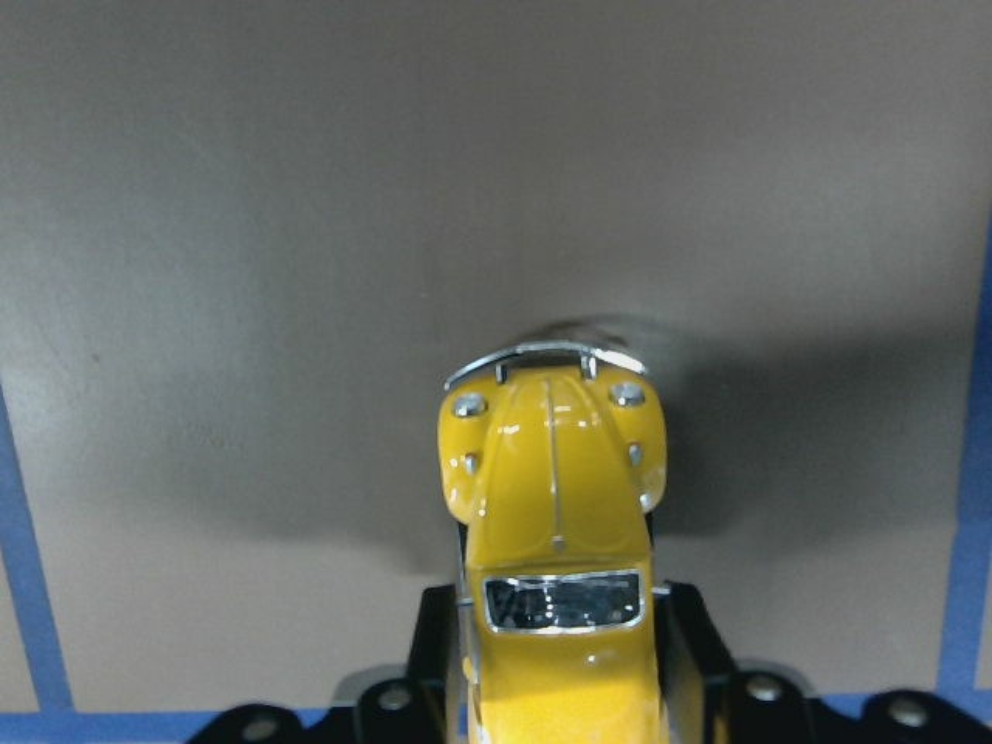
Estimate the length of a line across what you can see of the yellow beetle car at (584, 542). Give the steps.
True size ~ 3.6 cm
Endpoints: (463, 543), (650, 542)
Size in the image = sqrt((650 - 463)**2 + (543 - 542)**2) = 187 px
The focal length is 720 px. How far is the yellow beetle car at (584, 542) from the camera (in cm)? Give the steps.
Depth = focal length * true size / size in the image = 720 * 3.6 / 187 = 13.9 cm
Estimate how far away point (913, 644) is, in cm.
18.7
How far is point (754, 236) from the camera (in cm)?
16.3
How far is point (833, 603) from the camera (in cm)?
18.5
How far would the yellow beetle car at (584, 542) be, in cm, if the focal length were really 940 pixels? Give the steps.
Depth = focal length * true size / size in the image = 940 * 3.6 / 187 = 18.1 cm
